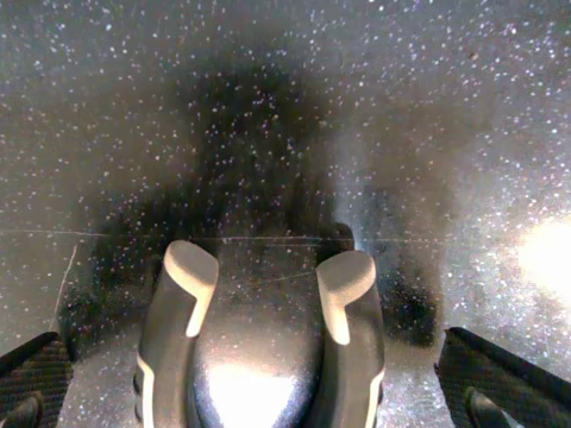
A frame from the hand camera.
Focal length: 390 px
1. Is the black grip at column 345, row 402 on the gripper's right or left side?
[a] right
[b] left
[a] right
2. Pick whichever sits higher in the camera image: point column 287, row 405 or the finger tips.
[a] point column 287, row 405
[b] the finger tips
[b] the finger tips
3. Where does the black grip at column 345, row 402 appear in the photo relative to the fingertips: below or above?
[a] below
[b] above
[a] below
